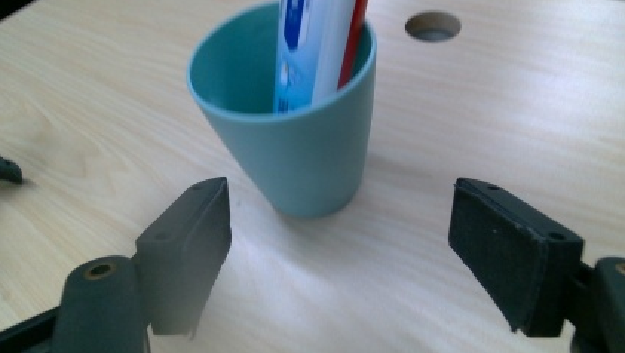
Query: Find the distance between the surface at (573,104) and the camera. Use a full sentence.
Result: The camera's distance to the surface at (573,104) comes out to 8.9 in.
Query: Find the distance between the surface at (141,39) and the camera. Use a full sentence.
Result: The camera's distance to the surface at (141,39) comes out to 14.6 in.
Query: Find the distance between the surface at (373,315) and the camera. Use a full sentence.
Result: The camera's distance to the surface at (373,315) comes out to 6.8 in.
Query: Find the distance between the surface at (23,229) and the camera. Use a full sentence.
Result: The camera's distance to the surface at (23,229) comes out to 9.5 in.
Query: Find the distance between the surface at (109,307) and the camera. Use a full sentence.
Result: The camera's distance to the surface at (109,307) comes out to 2.1 in.
